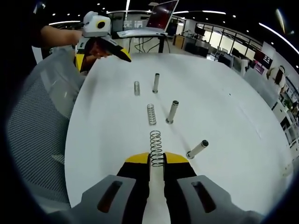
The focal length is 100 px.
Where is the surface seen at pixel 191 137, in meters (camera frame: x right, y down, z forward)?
(0.080, 0.056, 0.192)

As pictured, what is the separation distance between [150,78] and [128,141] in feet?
0.788

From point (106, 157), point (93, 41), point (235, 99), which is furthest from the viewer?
point (235, 99)

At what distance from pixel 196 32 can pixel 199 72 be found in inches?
190.83

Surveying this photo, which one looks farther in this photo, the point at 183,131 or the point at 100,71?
the point at 100,71

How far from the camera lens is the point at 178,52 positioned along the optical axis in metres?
3.645

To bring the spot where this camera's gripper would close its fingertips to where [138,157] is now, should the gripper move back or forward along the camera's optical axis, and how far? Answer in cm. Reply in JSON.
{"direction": "back", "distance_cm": 3.0}

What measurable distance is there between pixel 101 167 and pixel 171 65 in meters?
0.476

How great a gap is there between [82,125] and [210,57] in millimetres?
5664

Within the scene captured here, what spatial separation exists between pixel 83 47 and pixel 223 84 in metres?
0.586

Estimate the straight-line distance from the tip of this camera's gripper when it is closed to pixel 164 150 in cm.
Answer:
4.8

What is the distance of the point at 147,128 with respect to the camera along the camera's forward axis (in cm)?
19.7

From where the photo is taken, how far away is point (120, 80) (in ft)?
1.020

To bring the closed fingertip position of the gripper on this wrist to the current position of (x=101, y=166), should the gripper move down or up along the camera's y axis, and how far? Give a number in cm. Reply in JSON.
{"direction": "down", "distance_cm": 3.4}

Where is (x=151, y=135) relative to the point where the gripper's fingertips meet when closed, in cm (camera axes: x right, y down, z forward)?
(-0.8, -1.3, 5.9)

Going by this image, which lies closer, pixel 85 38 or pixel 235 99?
pixel 85 38

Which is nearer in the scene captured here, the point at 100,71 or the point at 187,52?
the point at 100,71

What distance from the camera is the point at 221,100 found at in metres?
0.295

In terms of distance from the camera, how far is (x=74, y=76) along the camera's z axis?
0.263 meters

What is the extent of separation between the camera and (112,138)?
0.567 ft

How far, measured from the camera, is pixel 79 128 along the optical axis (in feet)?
0.572

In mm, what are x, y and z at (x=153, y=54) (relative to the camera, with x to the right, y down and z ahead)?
(-3, -370, 578)

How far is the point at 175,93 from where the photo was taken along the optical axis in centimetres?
28.6

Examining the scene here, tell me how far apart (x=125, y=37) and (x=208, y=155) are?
553mm

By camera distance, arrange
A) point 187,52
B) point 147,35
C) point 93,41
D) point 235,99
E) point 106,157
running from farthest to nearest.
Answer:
point 187,52 > point 147,35 > point 235,99 > point 93,41 > point 106,157

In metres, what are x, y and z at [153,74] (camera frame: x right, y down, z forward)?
(0.000, -0.136, 0.360)

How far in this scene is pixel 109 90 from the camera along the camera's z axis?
272 millimetres
